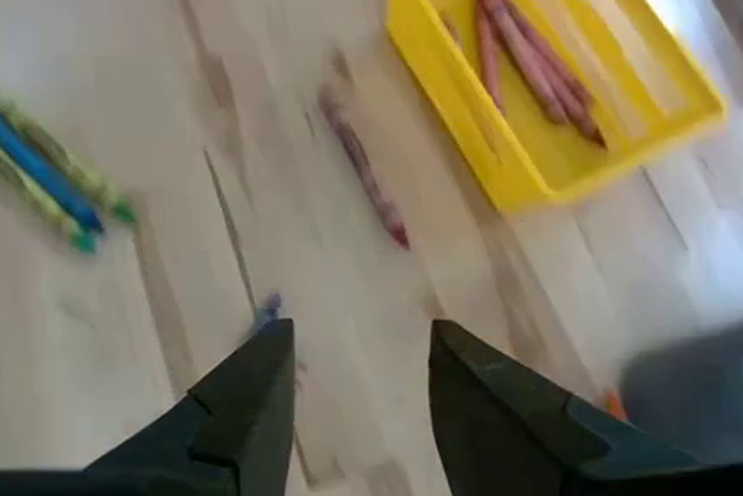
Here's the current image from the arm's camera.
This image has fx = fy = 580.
**If the yellow bin at 655,96 were pushed directly toward the centre of the photo, which way would it move in the image, left or right?**
left

**Pick the item nearer the photo's right edge: the red crayon at 327,98 or the blue crayon at 43,175?**
the red crayon

**If objects in the photo were listed from top to bottom, which of the red crayon at 327,98 or the blue crayon at 43,175 would come earlier?**
the red crayon

**Which vertical edge of the picture, left or right, is nearest to the yellow bin at 655,96?**
right

